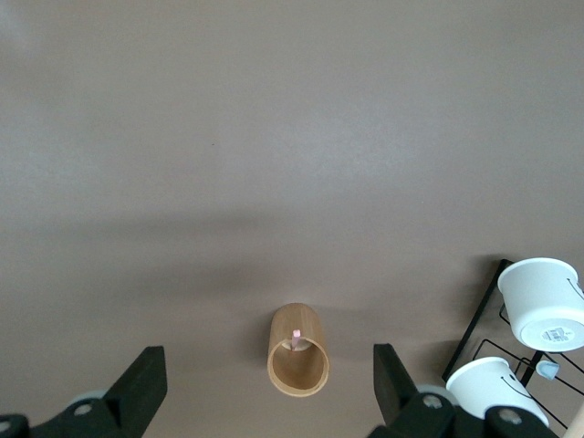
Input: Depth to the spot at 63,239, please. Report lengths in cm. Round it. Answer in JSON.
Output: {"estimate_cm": 54}
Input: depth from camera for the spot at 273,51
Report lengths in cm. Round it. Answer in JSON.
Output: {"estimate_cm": 51}
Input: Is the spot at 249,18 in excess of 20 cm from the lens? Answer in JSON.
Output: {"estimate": true}
